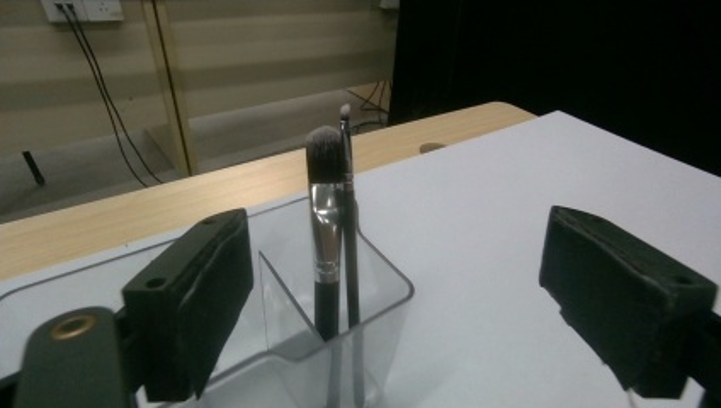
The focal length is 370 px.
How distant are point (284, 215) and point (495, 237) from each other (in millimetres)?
216

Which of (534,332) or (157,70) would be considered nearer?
(534,332)

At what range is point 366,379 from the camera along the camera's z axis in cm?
16.9

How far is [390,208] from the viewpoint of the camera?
33.4 centimetres

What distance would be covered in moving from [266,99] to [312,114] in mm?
480

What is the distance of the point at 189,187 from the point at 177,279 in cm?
32.9

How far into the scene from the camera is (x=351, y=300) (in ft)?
0.520

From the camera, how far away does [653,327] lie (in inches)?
2.43

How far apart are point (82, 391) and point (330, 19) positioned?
1.628 metres

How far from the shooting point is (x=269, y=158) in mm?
419

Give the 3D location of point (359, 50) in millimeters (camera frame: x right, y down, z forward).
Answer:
(-7, -691, 1653)

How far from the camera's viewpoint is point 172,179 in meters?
1.436

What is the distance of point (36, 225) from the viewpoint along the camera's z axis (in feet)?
0.991

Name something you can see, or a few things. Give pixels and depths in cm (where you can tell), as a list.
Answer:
- clear plastic holder (340, 339)
- thin brush (349, 221): 16.7 cm
- thick brush (325, 230): 16.5 cm

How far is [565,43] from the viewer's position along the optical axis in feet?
3.341

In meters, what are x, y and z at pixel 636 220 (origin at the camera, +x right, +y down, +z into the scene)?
(0.271, 0.016, 0.360)

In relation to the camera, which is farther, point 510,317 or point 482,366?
point 510,317

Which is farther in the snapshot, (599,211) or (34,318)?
(599,211)
